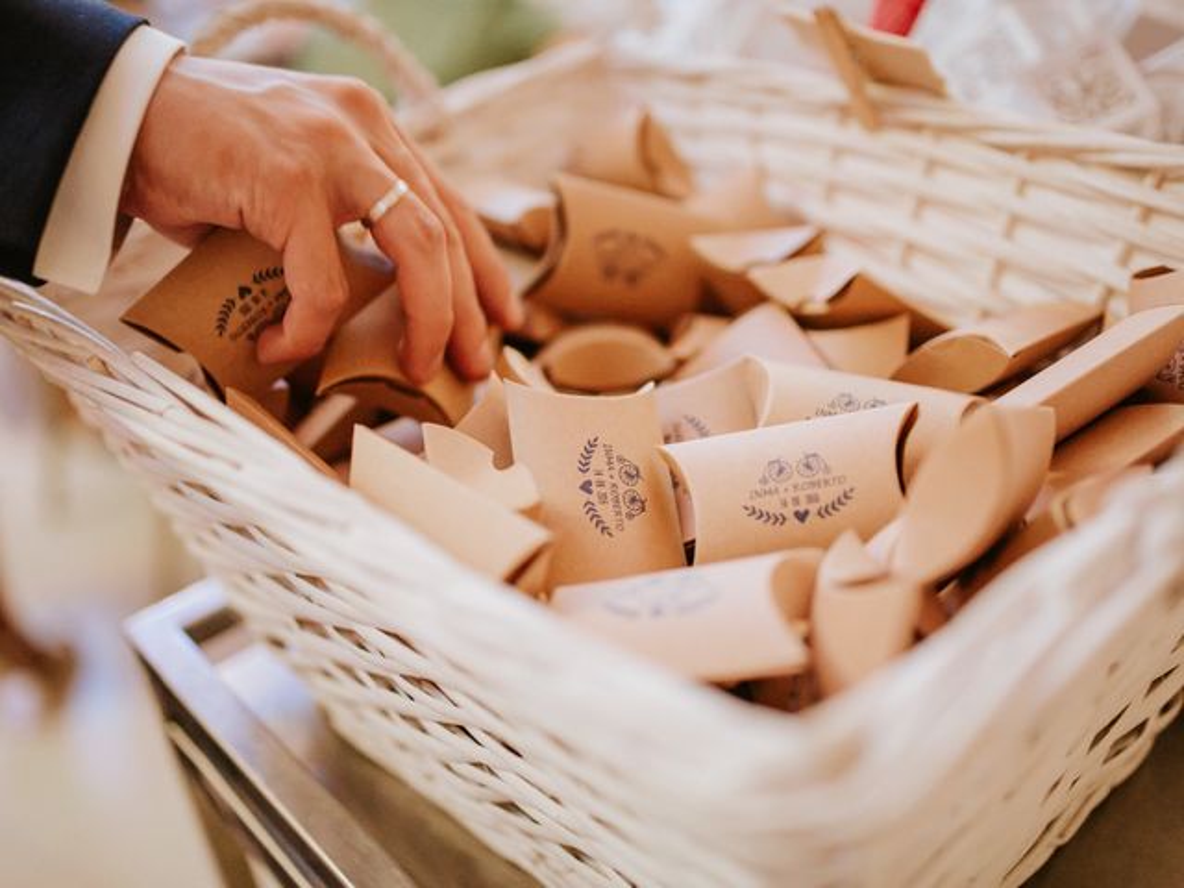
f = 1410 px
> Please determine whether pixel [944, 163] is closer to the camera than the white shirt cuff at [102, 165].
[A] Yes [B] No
B
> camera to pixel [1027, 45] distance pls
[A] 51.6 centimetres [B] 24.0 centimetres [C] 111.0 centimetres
A
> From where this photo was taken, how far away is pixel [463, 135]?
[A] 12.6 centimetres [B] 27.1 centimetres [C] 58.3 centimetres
C
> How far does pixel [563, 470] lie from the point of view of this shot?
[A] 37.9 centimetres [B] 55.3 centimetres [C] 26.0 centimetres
A
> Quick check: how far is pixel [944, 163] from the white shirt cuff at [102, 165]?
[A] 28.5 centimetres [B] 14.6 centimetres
A
